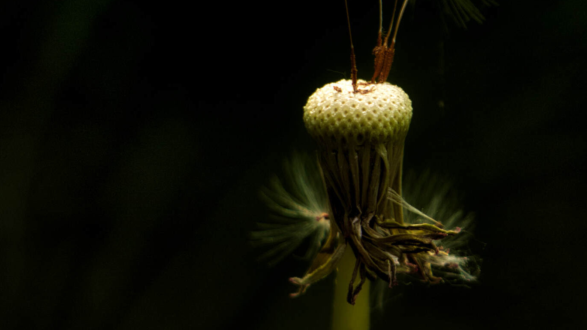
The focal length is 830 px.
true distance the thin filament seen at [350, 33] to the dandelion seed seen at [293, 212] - 0.8 inches
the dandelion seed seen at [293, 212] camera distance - 3.1 inches
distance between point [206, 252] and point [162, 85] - 0.7 inches
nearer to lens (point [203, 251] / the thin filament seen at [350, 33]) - the thin filament seen at [350, 33]
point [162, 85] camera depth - 3.3 inches
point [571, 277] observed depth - 3.3 inches
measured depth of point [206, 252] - 3.4 inches
